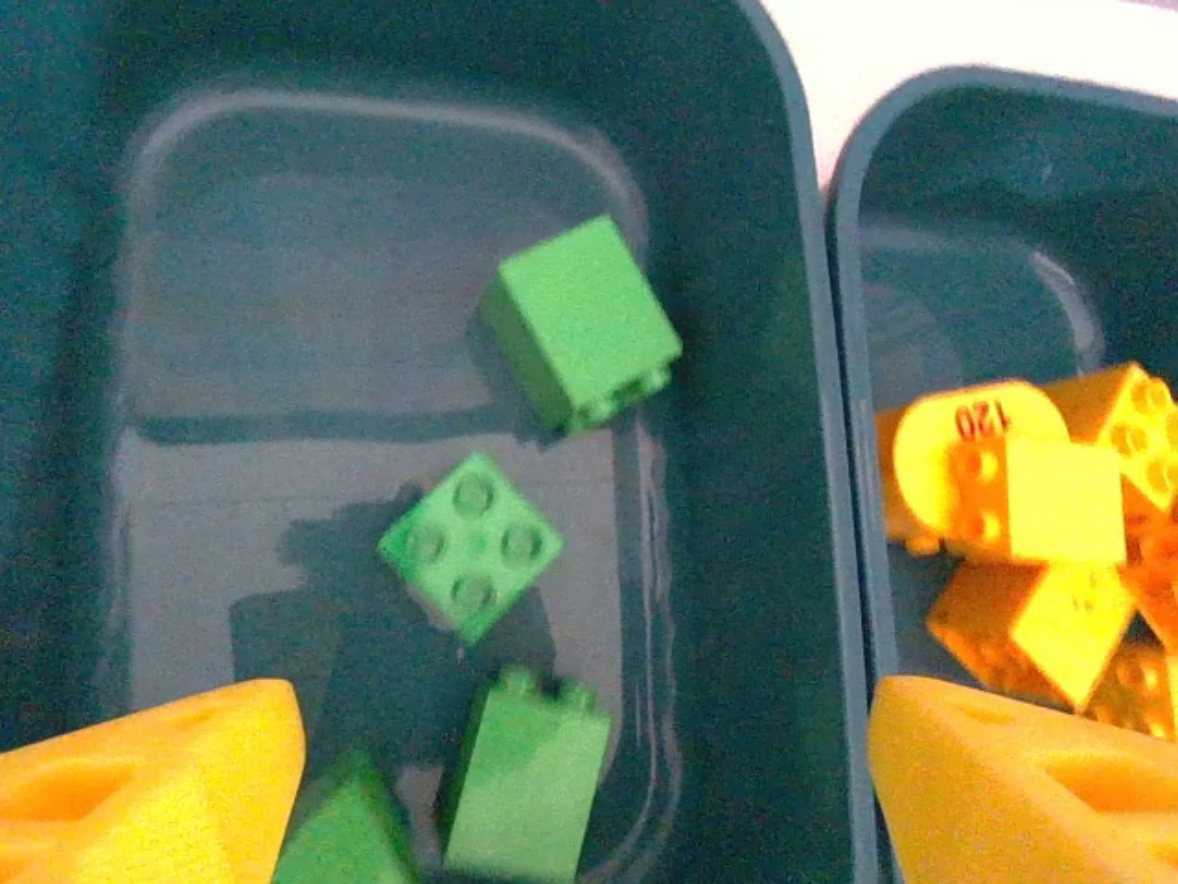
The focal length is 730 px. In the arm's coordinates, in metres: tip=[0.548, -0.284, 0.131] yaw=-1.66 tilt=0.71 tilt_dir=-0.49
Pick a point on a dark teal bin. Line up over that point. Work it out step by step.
Dark teal bin: at (264, 207)
Going straight down, the gripper lands at: (463, 653)
Gap right in the picture ≈ -0.053 m
Gap up in the picture ≈ 0.111 m
Picture right, in the arm's axes = (cos(yaw), sin(yaw)) = (cos(-1.66), sin(-1.66)) = (-0.089, -0.996)
Picture up, in the arm's axes = (-sin(yaw), cos(yaw)) = (0.996, -0.089)
Move = gap right · picture right + gap up · picture up = -0.053 · (-0.089, -0.996) + 0.111 · (0.996, -0.089) = (0.115, 0.043) m
New position = tip + move = (0.548, -0.284) + (0.115, 0.043) = (0.663, -0.241) m
Distance to move = √(0.115² + 0.043²) = 0.123 m
Lined up before the move (within 0.02 m)? 0.123 ≥ 0.02, so no
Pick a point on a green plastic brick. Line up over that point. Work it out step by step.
Green plastic brick: at (586, 336)
Going straight down, the gripper lands at: (463, 653)
Gap right in the picture ≈ 0.021 m
Gap up in the picture ≈ 0.074 m
Picture right, in the arm's axes = (cos(yaw), sin(yaw)) = (cos(-1.66), sin(-1.66)) = (-0.089, -0.996)
Picture up, in the arm's axes = (-sin(yaw), cos(yaw)) = (0.996, -0.089)
Move = gap right · picture right + gap up · picture up = 0.021 · (-0.089, -0.996) + 0.074 · (0.996, -0.089) = (0.072, -0.028) m
New position = tip + move = (0.548, -0.284) + (0.072, -0.028) = (0.620, -0.312) m
Distance to move = √(0.072² + (-0.028)²) = 0.077 m
Lined up before the move (within 0.02 m)? 0.077 ≥ 0.02, so no
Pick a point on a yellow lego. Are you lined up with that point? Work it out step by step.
Yellow lego: at (1037, 630)
Going straight down, the gripper lands at: (463, 653)
Gap right in the picture ≈ 0.150 m
Gap up in the picture ≈ 0.003 m
Picture right, in the arm's axes = (cos(yaw), sin(yaw)) = (cos(-1.66), sin(-1.66)) = (-0.089, -0.996)
Picture up, in the arm's axes = (-sin(yaw), cos(yaw)) = (0.996, -0.089)
Move = gap right · picture right + gap up · picture up = 0.150 · (-0.089, -0.996) + 0.003 · (0.996, -0.089) = (-0.010, -0.150) m
New position = tip + move = (0.548, -0.284) + (-0.010, -0.150) = (0.538, -0.434) m
Distance to move = √((-0.010)² + (-0.150)²) = 0.150 m
Lined up (within 0.02 m)? 0.150 ≥ 0.02, so no
